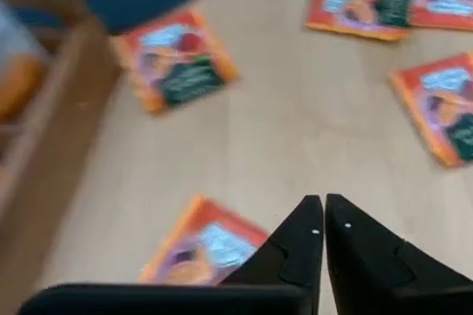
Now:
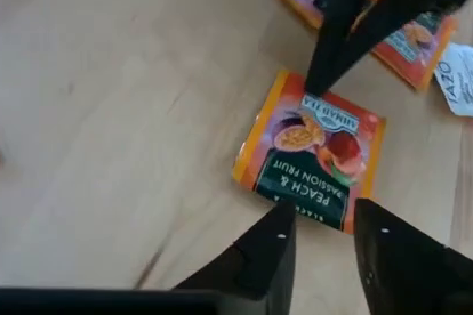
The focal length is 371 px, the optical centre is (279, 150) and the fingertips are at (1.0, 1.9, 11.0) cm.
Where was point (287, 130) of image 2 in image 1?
[438, 111]
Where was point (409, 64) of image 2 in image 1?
[469, 17]
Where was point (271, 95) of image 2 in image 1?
[403, 95]
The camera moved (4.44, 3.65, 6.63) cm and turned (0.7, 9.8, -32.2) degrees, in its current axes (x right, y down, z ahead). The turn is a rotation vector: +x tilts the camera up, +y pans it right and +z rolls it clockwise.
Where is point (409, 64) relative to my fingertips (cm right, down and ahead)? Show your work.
Same point in image 1: (469, 17)
Lens distortion: small
Without the rotation = (469, 17) rotated by (-0.7, -9.8, 32.2) degrees = (433, 127)
Parallax in y = 127 - 64 = 63 px
Pixels from centre = 127 - 150 = -23 px
Depth = (focal length * move down - pixels from centre * move ahead) / parallax = (371 * 3.65 - (-23) * 6.63) / 63 = (1354.15 - (-152.49)) / 63 = 1506.64 / 63 = 23.9 cm
Right of the camera = (x - centre x) * depth / focal length = (409 - 279) * 23.9 / 371 = 8.4 cm
Down from the camera = (y - centre y) * depth / focal length = (64 - 150) * 23.9 / 371 = -5.5 cm
From the fingertips = (right, down, depth) - fingertips = (8.4, -5.5, 23.9) - (1.0, 1.9, 11.0) = (7.4, -7.4, 12.9) cm
If I closed now, would that point be between the fingertips? no
